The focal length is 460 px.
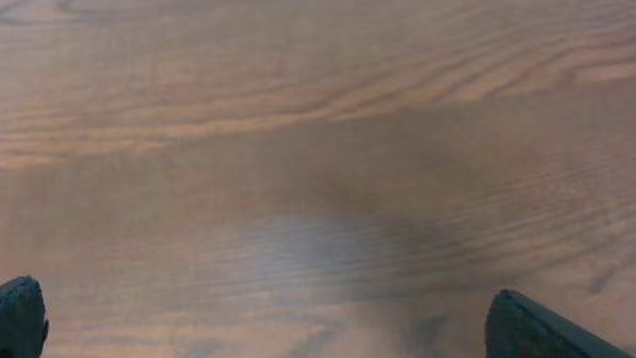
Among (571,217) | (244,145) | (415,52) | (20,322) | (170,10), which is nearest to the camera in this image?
(20,322)

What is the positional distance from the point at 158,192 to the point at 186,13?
23.5cm

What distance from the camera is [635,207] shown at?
368 millimetres

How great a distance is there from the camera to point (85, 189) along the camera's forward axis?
1.263ft

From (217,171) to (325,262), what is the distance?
0.405 ft

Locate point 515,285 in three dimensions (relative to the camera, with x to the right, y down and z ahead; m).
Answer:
(0.136, 0.073, 0.339)

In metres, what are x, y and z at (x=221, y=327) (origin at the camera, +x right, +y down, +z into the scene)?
(-0.069, 0.106, 0.325)

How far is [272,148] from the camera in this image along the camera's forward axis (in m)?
0.403

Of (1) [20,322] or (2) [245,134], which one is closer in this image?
(1) [20,322]

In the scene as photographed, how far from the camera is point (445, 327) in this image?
32.5cm

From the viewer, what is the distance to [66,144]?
41.1 centimetres

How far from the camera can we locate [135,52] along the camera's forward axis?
471 mm

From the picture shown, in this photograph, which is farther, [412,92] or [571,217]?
[412,92]

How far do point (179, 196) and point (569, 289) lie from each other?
0.297 m

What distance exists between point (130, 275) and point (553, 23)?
18.13 inches

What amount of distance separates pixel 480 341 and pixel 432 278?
0.161ft

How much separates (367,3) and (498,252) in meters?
0.294

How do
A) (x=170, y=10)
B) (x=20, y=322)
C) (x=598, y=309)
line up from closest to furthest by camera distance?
(x=20, y=322) → (x=598, y=309) → (x=170, y=10)

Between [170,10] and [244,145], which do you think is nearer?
[244,145]

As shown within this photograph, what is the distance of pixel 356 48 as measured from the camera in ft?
1.516

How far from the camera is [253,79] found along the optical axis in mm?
445

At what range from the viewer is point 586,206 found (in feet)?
1.212

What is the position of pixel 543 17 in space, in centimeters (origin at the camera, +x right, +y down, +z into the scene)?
(22.5, -16.2, 47.6)
